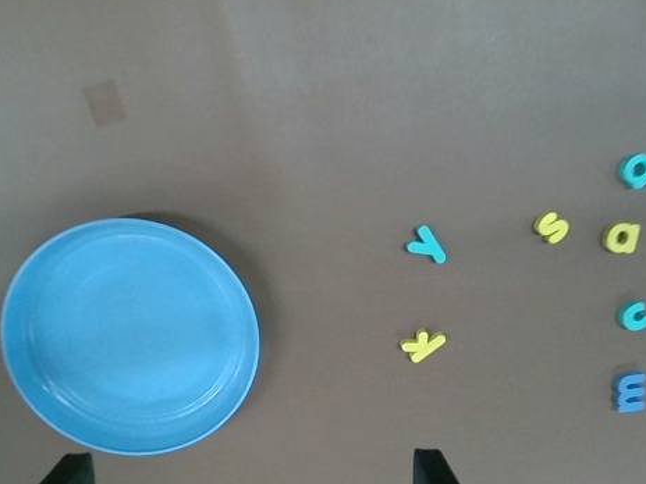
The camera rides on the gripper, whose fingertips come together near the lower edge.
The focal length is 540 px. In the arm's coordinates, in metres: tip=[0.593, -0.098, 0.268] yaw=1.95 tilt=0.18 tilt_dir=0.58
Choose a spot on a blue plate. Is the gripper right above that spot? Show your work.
Blue plate: pixel (132, 338)
Going straight down, the gripper lands at: (263, 247)
Offset right in the image ≈ -0.108 m
Offset up in the image ≈ -0.072 m
Image right, in the arm's axes = (cos(yaw), sin(yaw)) = (cos(1.95), sin(1.95)) = (-0.370, 0.929)
Image up, in the arm's axes = (-sin(yaw), cos(yaw)) = (-0.929, -0.370)
Move = offset right · image right + offset up · image up = -0.108 · (-0.370, 0.929) + (-0.072) · (-0.929, -0.370) = (0.107, -0.074) m
Goal = tip + move = (0.593, -0.098) + (0.107, -0.074) = (0.700, -0.172) m
Distance to move = √(0.107² + (-0.074)²) = 0.130 m
Lined up (within 0.02 m)? 0.130 ≥ 0.02, so no
